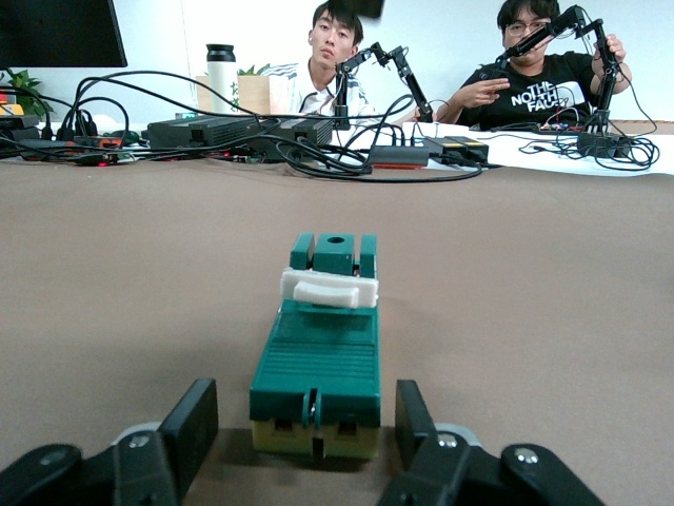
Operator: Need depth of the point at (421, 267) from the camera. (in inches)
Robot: Approximately 11.4 inches
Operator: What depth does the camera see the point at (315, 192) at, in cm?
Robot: Approximately 48.2 centimeters
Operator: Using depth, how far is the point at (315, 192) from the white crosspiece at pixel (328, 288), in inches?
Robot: Approximately 13.3 inches
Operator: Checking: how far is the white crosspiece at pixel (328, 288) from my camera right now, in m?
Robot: Approximately 0.158 meters
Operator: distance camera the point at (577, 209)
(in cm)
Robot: Approximately 42.8 centimeters
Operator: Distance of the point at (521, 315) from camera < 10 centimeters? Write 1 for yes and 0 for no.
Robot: 0
